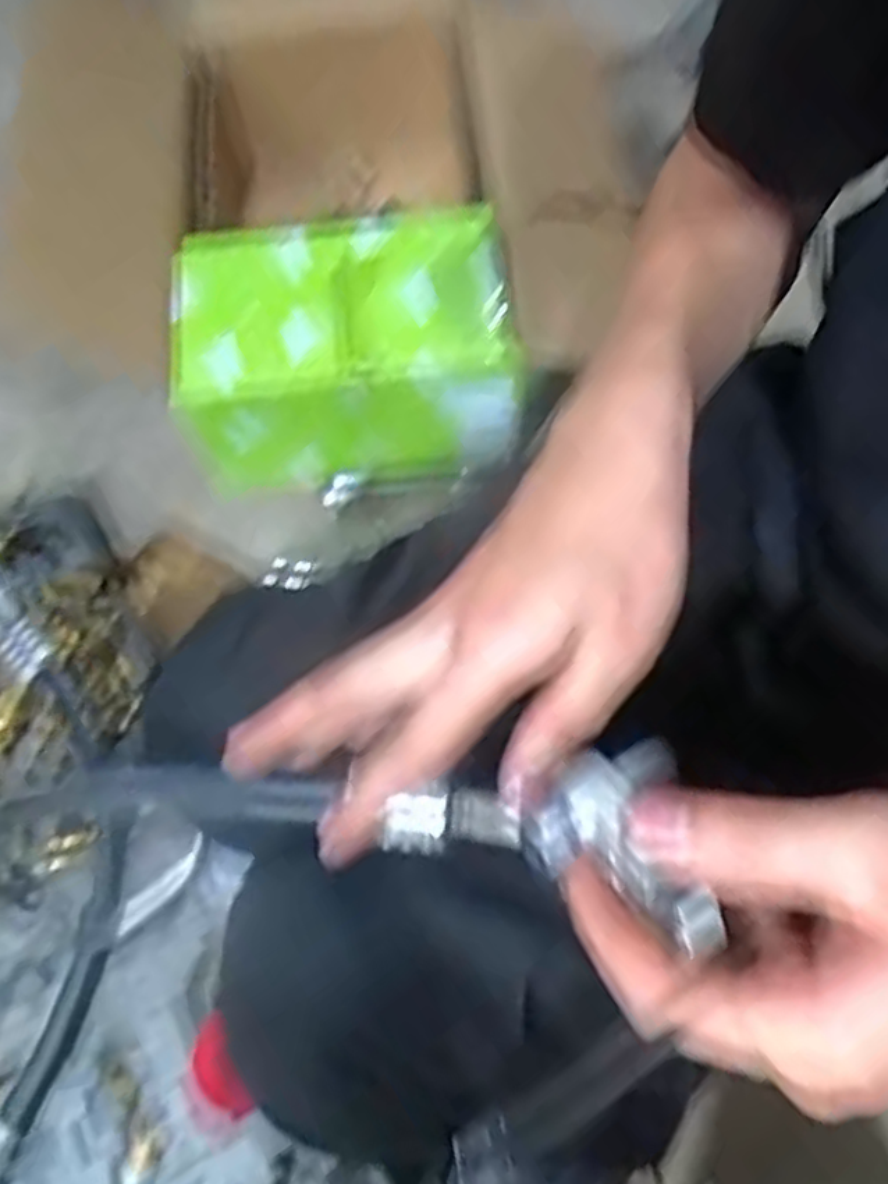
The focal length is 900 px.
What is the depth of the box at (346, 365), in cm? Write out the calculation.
Edges: (170, 352), (523, 352)
Physical span ≈ 32.1 cm
Span in the image = 523 - 170 = 353 px
Depth = focal length · physical span / span in the image = 900 · 32.1 / 353 = 81.8 cm
